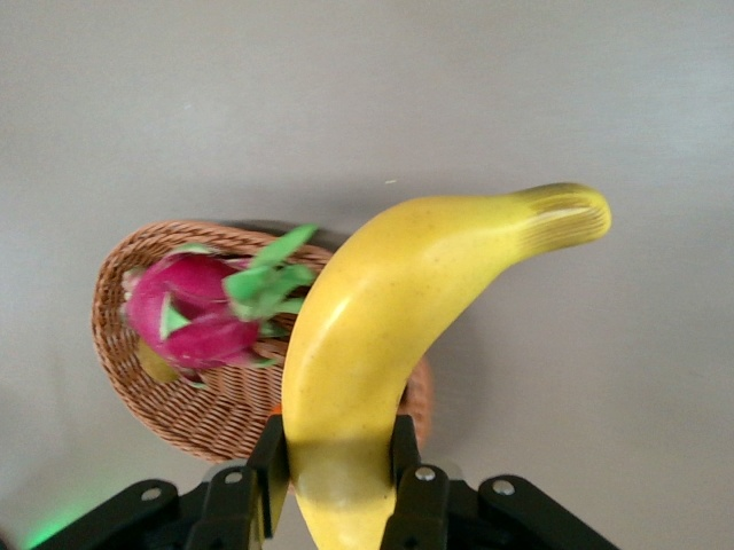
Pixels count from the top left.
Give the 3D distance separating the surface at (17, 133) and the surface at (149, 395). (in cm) 33.5
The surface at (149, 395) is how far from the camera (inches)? 18.6
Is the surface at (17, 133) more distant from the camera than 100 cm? No.
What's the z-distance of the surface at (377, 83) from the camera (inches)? 14.3
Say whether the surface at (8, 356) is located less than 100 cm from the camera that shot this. Yes.
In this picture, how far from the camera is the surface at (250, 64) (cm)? 39.3
